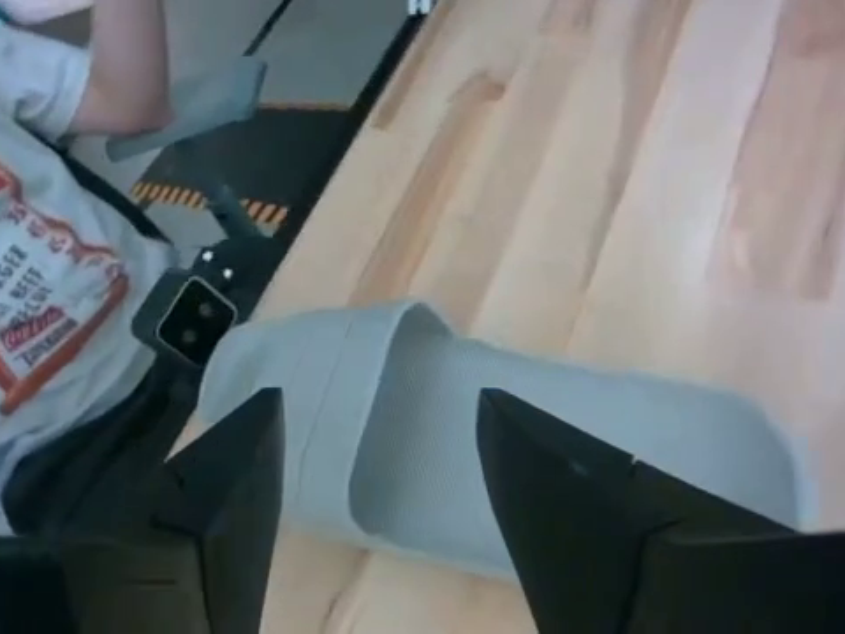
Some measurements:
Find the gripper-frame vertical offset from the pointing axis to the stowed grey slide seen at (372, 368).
down 3.9 cm
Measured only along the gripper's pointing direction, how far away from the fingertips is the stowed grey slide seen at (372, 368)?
9.7 cm
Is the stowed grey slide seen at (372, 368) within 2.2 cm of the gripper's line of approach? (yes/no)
no
